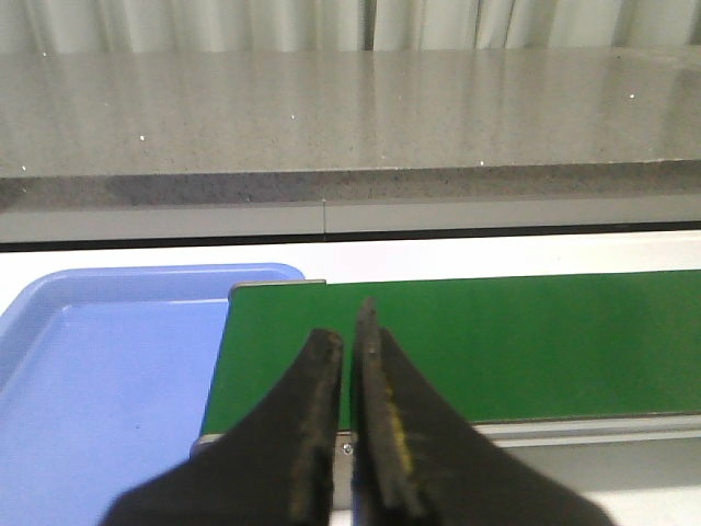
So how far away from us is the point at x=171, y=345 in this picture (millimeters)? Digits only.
477
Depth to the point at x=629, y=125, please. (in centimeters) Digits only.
68.8
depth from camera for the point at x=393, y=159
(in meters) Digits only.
0.609
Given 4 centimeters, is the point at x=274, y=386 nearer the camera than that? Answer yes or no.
No.
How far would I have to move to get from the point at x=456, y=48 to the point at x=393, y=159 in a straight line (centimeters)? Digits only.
60.6
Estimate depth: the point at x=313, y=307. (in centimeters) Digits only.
41.7
